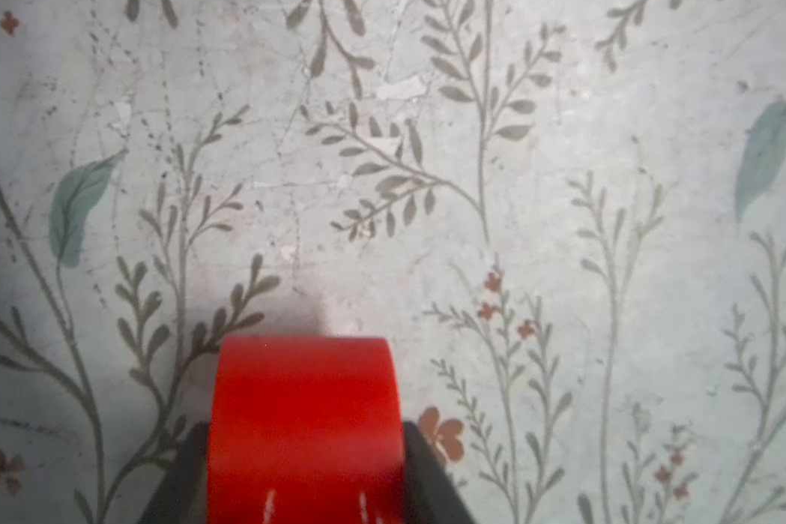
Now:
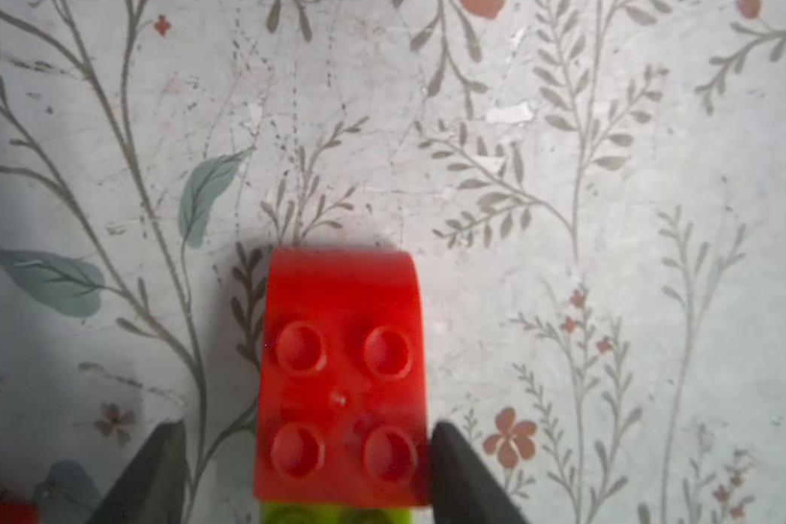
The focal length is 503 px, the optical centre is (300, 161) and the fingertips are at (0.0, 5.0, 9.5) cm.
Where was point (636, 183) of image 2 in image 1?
[543, 151]
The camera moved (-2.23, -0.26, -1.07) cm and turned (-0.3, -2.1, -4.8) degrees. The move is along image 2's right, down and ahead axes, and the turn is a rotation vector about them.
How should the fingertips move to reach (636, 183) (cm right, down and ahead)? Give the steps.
In image 1: (543, 151)
Lens distortion: small
Corrected for the turn = (543, 151) rotated by (0.3, 2.1, 4.8) degrees = (566, 170)
Shift in x = 566 − 636 = -70 px
Pixels from centre = 566 − 300 = 266 px
Depth = (focal length × move right − pixels from centre × move ahead) ÷ shift = (503 × (-2.23) − 266 × (-1.07)) ÷ (-70) = (-1121.69 − (-284.62)) ÷ (-70) = -837.07 ÷ (-70) = 12.0 cm
Right of the camera = (x − centre x) × depth ÷ focal length = (636 − 300) × 12.0 ÷ 503 = 8.0 cm
Down from the camera = (y − centre y) × depth ÷ focal length = (183 − 161) × 12.0 ÷ 503 = 0.5 cm
Offset = (right, down, depth) − fingertips = (8.0, 0.5, 12.0) − (0.0, 5.0, 9.5) = (8.0, -4.5, 2.5) cm
Between the fingers? no
